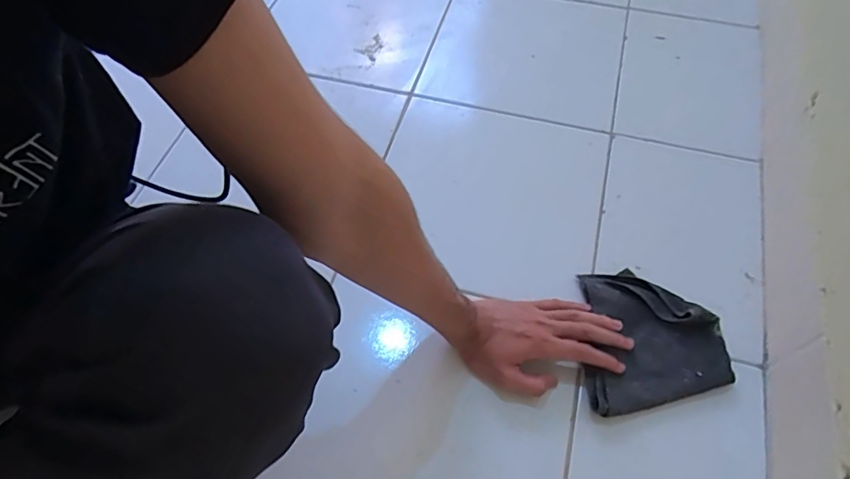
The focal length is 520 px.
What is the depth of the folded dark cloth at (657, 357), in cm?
56.4
